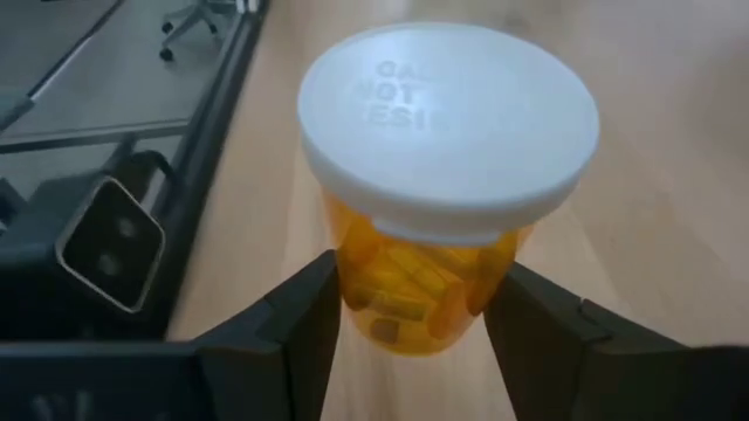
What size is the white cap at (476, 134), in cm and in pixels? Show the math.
True span ~ 4.0 cm
Edge pixels: (303, 134), (598, 134)
Span in pixels = 598 - 303 = 295 px
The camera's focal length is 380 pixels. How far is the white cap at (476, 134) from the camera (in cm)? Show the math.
Depth = focal length * true span / span in pixels = 380 * 4.0 / 295 = 5.2 cm
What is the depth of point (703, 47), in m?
0.269
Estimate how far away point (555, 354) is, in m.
0.067
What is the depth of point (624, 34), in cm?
29.1
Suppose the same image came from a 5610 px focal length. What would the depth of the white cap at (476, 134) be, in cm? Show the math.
Depth = focal length * true span / span in pixels = 5610 * 4.0 / 295 = 76.1 cm
